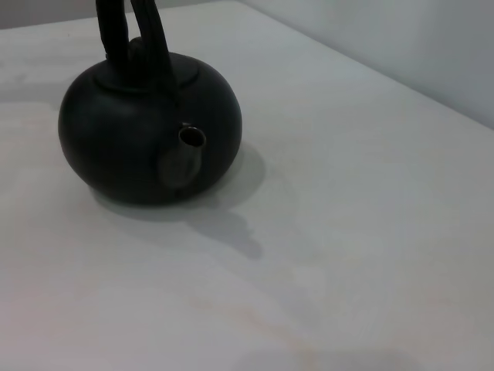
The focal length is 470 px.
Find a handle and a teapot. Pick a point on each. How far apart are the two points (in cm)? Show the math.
Handle: pixel (147, 39), depth ~ 28.0 cm
Teapot: pixel (116, 138), depth ~ 30.0 cm
Gap across the image ~ 6.2 cm
Depth gap = 30.0 - 28.0 = 2.0 cm
Distance = sqrt(gap across the image**2 + depth gap**2) = sqrt(6.2**2 + 2.0**2) = 6.5 cm
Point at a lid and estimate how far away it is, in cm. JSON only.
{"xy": [147, 73], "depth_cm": 30.8}
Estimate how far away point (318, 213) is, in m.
0.339
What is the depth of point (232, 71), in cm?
55.1
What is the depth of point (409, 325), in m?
0.260
